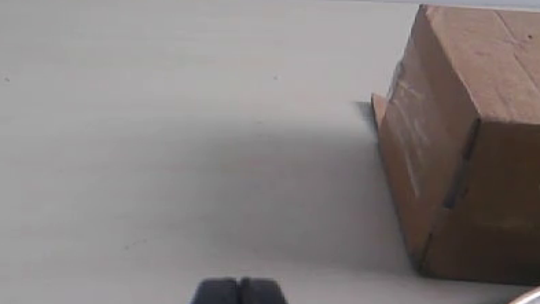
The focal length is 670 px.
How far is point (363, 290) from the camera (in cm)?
35.9
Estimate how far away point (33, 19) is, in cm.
58.9
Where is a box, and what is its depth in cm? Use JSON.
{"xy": [529, 127], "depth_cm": 31.1}
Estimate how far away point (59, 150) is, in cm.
43.8
